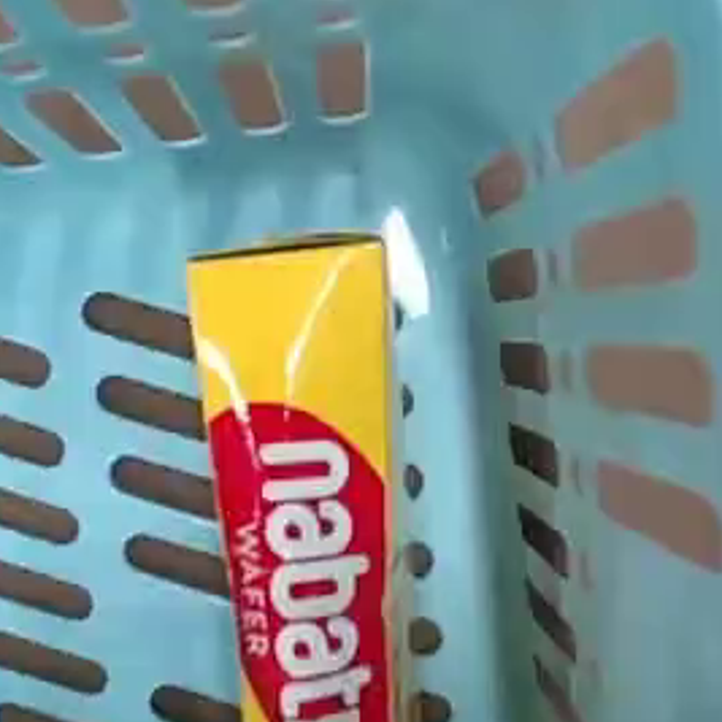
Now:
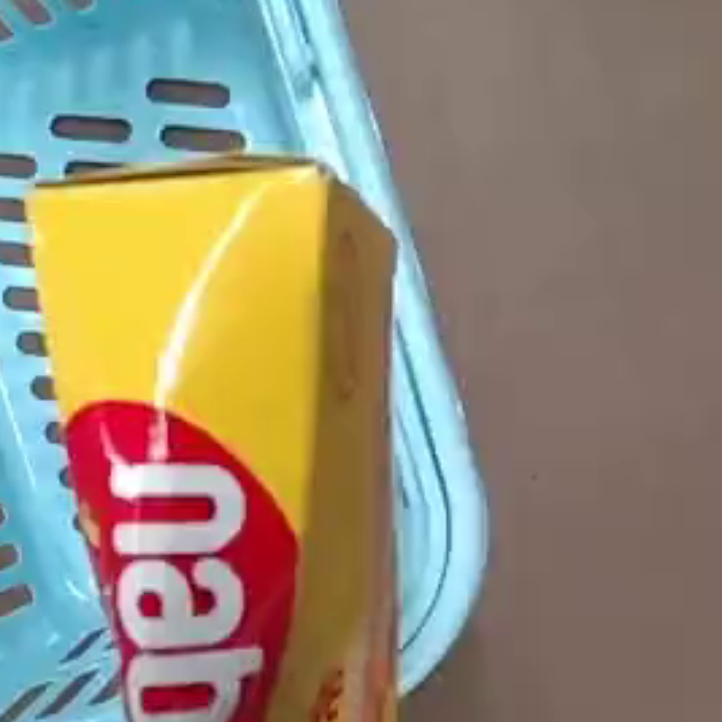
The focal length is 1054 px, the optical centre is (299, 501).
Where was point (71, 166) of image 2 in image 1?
[109, 380]
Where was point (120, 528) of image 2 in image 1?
moved
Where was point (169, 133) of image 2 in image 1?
hidden
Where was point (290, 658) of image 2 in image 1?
moved
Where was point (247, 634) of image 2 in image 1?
moved
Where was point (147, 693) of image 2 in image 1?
moved
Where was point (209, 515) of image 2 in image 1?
moved
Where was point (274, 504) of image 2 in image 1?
moved
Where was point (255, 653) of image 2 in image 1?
moved
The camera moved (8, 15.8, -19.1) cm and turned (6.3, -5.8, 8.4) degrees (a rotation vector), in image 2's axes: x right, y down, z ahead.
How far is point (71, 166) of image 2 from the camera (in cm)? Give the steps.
Same point in image 1: (109, 380)
Lens distortion: small
Without the rotation = (109, 380) rotated by (-6.3, 5.8, -8.4) degrees = (211, 518)
Shift in y = 518 - 166 = 352 px
Pixels from centre = 518 - 501 = 17 px
Depth = (focal length × move down - pixels from centre × move ahead) / shift = (1054 × 15.8 - 17 × (-19.1)) / 352 = (16653.2 - (-324.7)) / 352 = 16977.9 / 352 = 48.2 cm
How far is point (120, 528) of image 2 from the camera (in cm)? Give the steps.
Same point in image 1: it moved, so can't triangulate
Depth ≈ 10.9 cm
